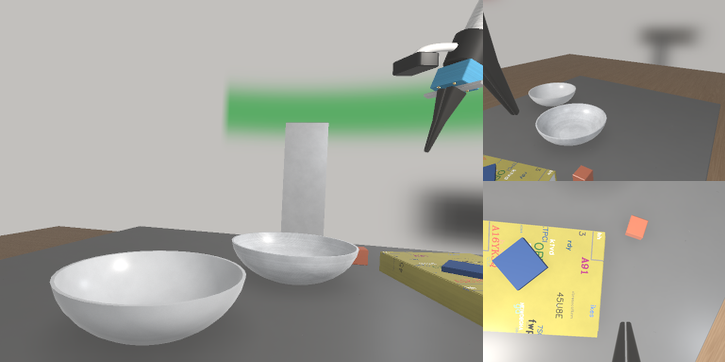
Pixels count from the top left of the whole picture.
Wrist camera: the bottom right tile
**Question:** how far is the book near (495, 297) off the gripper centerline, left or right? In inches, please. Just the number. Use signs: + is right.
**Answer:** -7.7

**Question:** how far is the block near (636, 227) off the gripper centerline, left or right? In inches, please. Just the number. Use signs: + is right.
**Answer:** 0.8

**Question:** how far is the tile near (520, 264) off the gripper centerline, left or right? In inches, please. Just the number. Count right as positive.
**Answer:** -6.0

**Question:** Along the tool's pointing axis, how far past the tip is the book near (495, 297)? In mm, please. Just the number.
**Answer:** 151

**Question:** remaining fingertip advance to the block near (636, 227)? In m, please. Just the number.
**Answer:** 0.206

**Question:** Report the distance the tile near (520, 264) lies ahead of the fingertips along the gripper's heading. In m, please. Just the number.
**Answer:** 0.164

